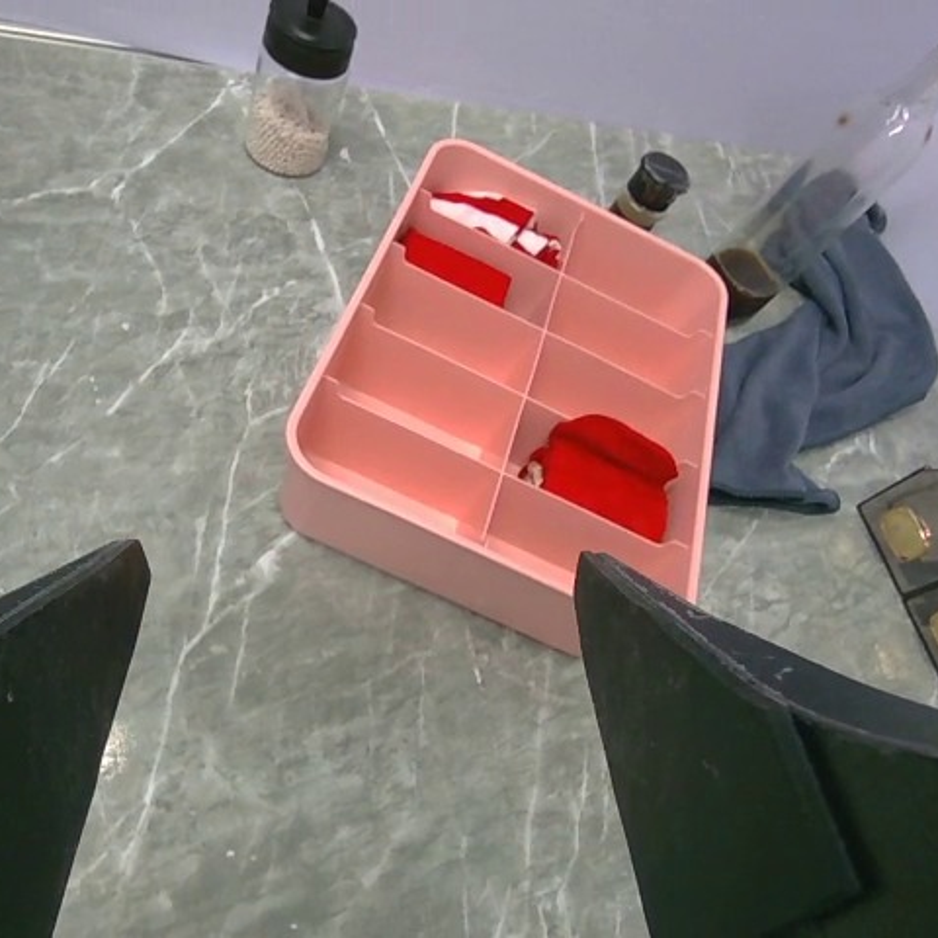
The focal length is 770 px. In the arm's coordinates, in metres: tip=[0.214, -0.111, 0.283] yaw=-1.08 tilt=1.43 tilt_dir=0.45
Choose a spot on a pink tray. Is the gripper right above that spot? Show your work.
Pink tray: pixel (434, 391)
Spot straight below the gripper: (203, 784)
Error right in the picture ≈ 0.106 m
Error up in the picture ≈ 0.235 m
Picture right, in the arm's axes = (cos(yaw), sin(yaw)) = (cos(-1.08), sin(-1.08)) = (0.471, -0.882)
Picture up, in the arm's axes = (-sin(yaw), cos(yaw)) = (0.882, 0.471)
Move = error right × picture right + error up × picture up = 0.106 × (0.471, -0.882) + 0.235 × (0.882, 0.471) = (0.257, 0.017) m
New position = tip + move = (0.214, -0.111) + (0.257, 0.017) = (0.471, -0.094) m
Distance to move = √(0.257² + 0.017²) = 0.258 m
Lined up (within 0.02 m)? 0.258 ≥ 0.02, so no
